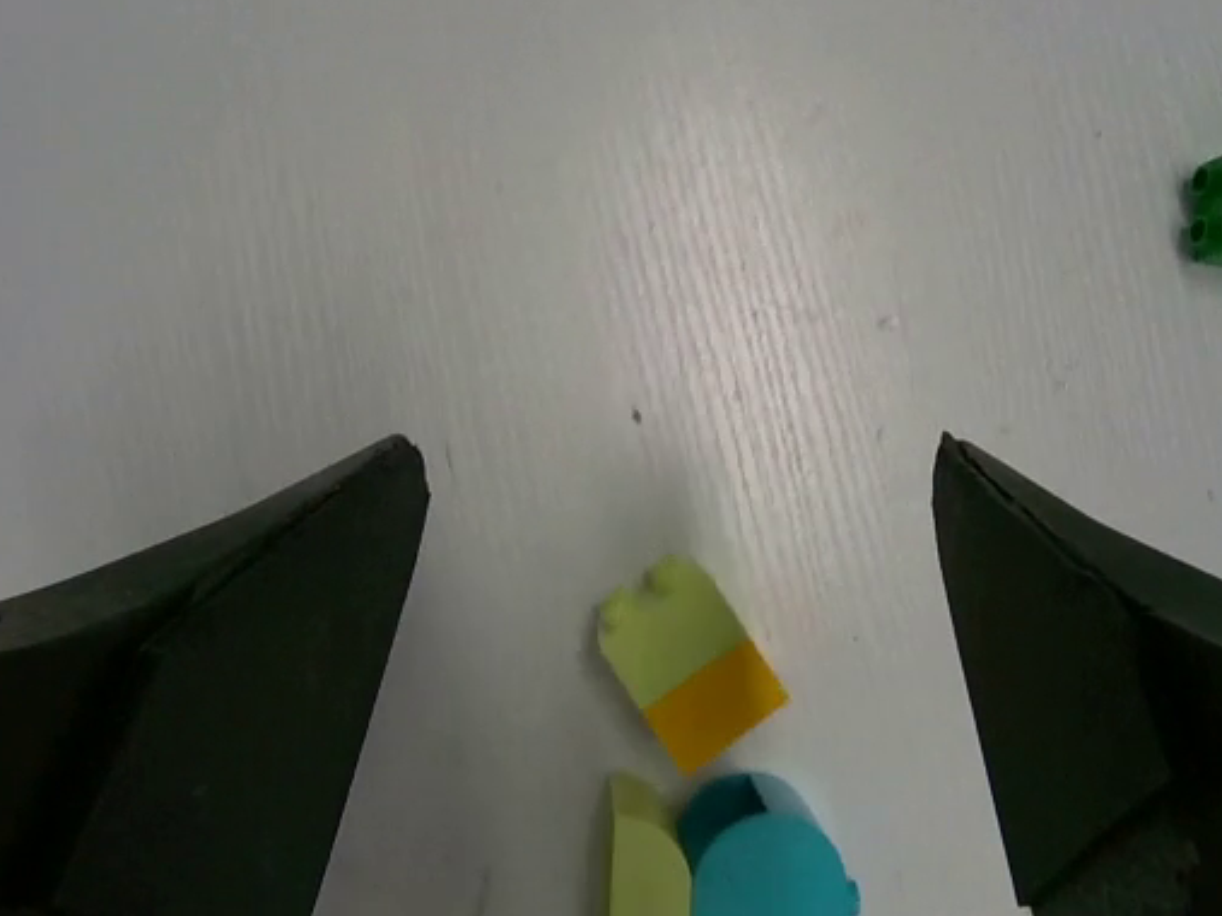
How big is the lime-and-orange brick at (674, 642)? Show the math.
Physical size ≈ 4.5 cm
Edge pixels: (638, 588), (737, 736)
Size in the image = √((737 − 638)² + (736 − 588)²) = 178 px
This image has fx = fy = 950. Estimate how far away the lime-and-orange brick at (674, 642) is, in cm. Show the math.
Distance = focal length × physical size ÷ size in the image = 950 × 4.5 ÷ 178 = 24.0 cm
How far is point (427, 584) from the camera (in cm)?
25.4
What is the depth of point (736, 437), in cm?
26.8
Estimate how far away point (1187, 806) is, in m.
0.071
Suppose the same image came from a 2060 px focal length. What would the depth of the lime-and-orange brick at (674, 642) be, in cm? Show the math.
Distance = focal length × physical size ÷ size in the image = 2060 × 4.5 ÷ 178 = 52.1 cm
